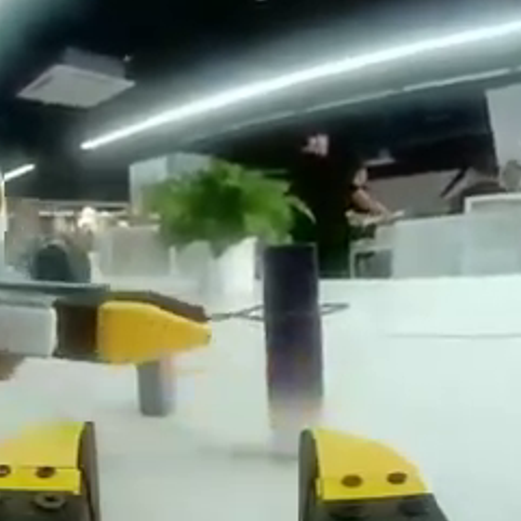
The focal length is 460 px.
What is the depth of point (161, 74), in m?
4.22
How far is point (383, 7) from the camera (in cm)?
323.1
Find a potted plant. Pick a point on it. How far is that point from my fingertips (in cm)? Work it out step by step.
Where the fingertips would meet: pixel (255, 397), depth ≈ 12.8 cm
Potted plant: pixel (217, 208), depth ≈ 98.5 cm
Forward = object depth - fingertip depth = 98.5 - 12.8 = 85.7 cm
Right of the fingertips ≈ -1.1 cm
Down from the fingertips ≈ -5.9 cm
Distance = √(forward² + right² + down²) = √(85.7² + (-1.1)² + (-5.9)²) = 85.9 cm
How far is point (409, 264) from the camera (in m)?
1.34
